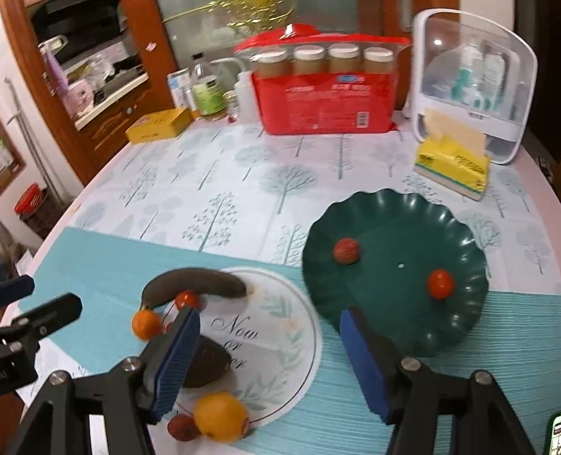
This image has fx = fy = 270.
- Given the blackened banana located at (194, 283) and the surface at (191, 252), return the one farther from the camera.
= surface at (191, 252)
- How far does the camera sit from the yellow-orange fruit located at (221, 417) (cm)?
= 19
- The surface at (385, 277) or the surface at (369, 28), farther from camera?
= surface at (369, 28)
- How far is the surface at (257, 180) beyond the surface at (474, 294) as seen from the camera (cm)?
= 22
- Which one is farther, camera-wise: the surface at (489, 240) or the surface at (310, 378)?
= surface at (489, 240)
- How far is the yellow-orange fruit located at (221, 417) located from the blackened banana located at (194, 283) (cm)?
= 16
